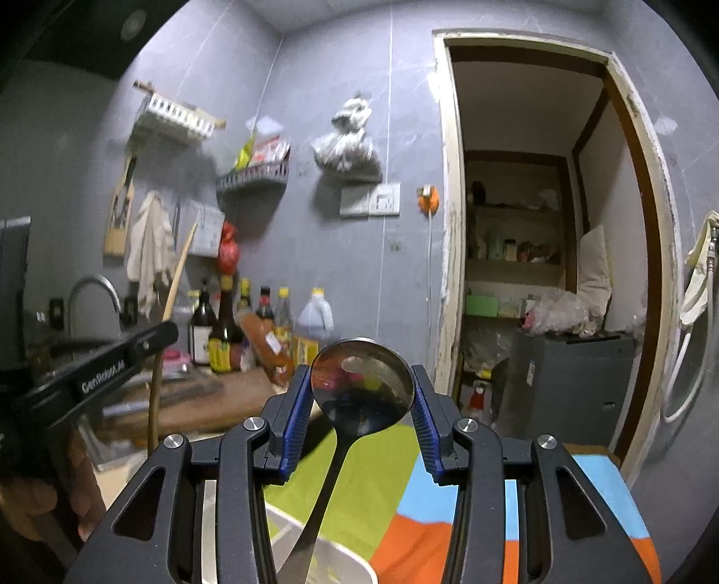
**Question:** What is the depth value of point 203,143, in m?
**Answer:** Maybe 0.736 m.

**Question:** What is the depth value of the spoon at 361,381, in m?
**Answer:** Maybe 0.102 m.

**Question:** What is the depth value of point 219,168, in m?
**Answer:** Maybe 0.825 m.

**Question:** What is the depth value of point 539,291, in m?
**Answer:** Maybe 1.638 m.

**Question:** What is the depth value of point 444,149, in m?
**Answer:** Maybe 0.648 m.

